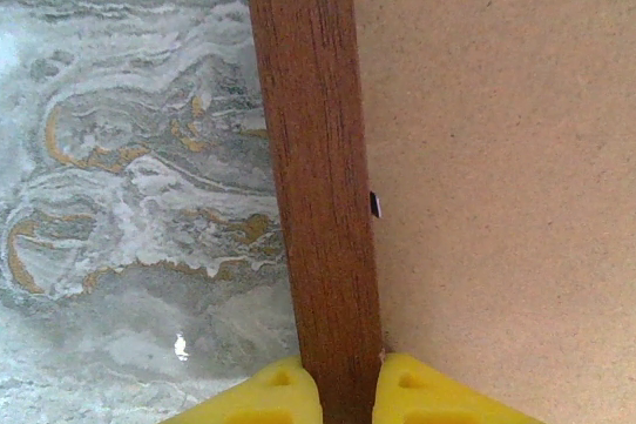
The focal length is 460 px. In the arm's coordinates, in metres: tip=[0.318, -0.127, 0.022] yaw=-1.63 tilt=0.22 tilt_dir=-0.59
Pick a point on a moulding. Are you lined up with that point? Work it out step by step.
Moulding: at (315, 167)
Spot straight below the gripper: (345, 365)
Error right in the image ≈ -0.007 m
Error up in the image ≈ 0.046 m
Image right, in the arm's axes = (cos(yaw), sin(yaw)) = (cos(-1.63), sin(-1.63)) = (-0.059, -0.998)
Image up, in the arm's axes = (-sin(yaw), cos(yaw)) = (0.998, -0.059)
Move = error right × image right + error up × image up = -0.007 × (-0.059, -0.998) + 0.046 × (0.998, -0.059) = (0.046, 0.004) m
Goal = tip + move = (0.318, -0.127) + (0.046, 0.004) = (0.364, -0.123) m
Length of the move = √(0.046² + 0.004²) = 0.046 m
Lined up (within 0.02 m)? 0.046 ≥ 0.02, so no
